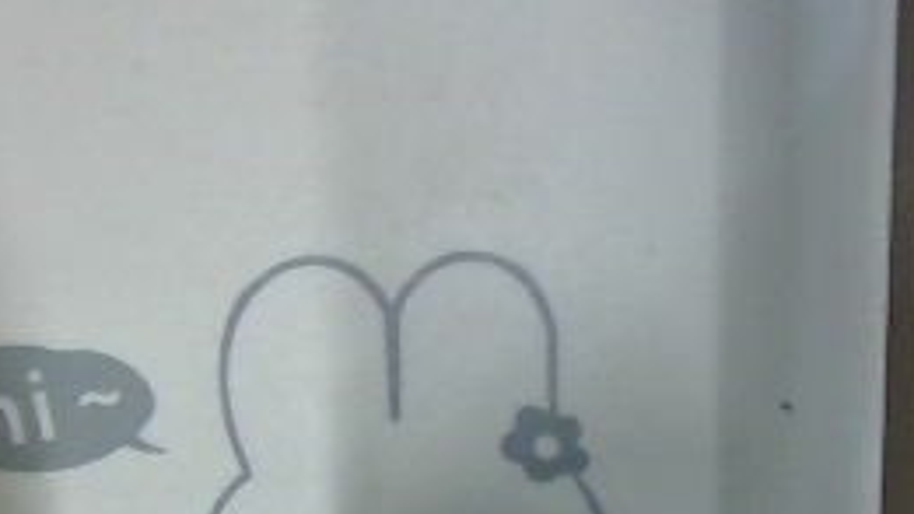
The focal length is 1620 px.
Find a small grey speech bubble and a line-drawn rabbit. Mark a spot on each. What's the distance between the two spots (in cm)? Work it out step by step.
Small grey speech bubble: at (19, 403), depth ~ 20.2 cm
Line-drawn rabbit: at (400, 428), depth ~ 20.2 cm
Gap in the image plane ~ 4.8 cm
Depth gap = 20.2 - 20.2 = 0.0 cm
Distance = sqrt(gap in the image plane**2 + depth gap**2) = sqrt(4.8**2 + 0.0**2) = 4.8 cm
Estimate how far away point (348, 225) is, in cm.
19.7
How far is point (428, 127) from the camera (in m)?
0.19
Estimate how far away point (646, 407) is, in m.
0.20
